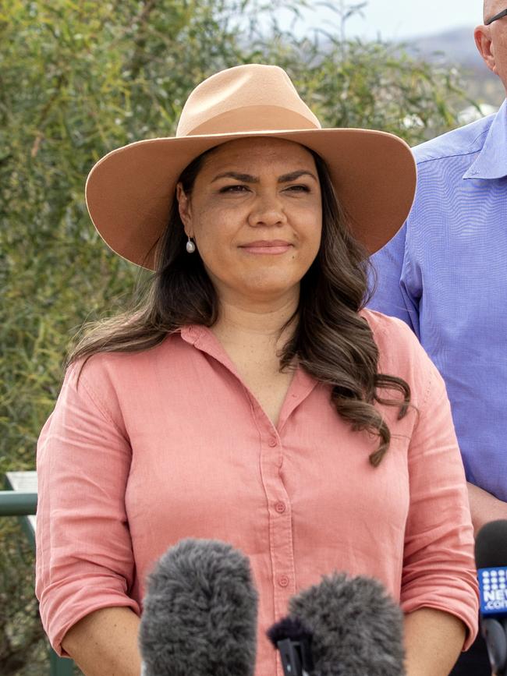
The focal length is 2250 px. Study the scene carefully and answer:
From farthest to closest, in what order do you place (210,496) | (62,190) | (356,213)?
(62,190)
(356,213)
(210,496)

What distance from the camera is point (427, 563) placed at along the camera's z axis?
452cm

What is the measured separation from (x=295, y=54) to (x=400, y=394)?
428cm

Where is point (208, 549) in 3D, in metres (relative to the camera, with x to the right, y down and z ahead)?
(-0.06, 0.26, 2.77)

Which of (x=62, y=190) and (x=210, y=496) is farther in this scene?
(x=62, y=190)

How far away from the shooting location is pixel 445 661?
4.30 meters

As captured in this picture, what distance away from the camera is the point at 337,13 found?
8.59m

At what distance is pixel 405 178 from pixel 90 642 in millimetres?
1521

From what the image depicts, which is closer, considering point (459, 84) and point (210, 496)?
point (210, 496)

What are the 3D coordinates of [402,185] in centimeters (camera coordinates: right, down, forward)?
(35, -36, 523)

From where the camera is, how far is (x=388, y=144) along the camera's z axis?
5.02 meters

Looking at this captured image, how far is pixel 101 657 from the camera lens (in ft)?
13.7

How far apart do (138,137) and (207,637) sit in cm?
547

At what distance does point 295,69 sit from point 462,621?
15.2ft

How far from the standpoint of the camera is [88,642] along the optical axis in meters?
4.21

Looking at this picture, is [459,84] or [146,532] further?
[459,84]

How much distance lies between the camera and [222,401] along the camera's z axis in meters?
4.53

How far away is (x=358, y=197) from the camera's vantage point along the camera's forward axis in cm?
528

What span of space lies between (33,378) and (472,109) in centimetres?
277

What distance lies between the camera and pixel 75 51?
770 cm

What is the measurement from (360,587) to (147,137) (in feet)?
18.2

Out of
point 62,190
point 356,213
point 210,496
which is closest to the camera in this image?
point 210,496

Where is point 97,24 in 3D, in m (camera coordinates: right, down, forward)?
(-0.54, -1.10, 7.86)
